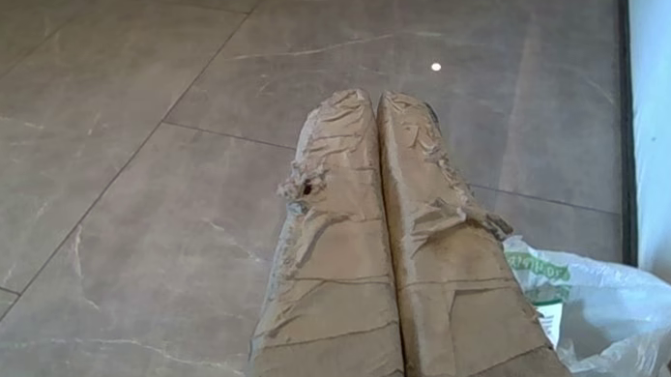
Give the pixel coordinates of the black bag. no black bag visible
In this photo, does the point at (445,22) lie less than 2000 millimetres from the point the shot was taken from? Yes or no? yes
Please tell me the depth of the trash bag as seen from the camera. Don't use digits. six hundred forty-four millimetres
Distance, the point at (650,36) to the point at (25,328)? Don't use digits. one thousand eighty-four millimetres
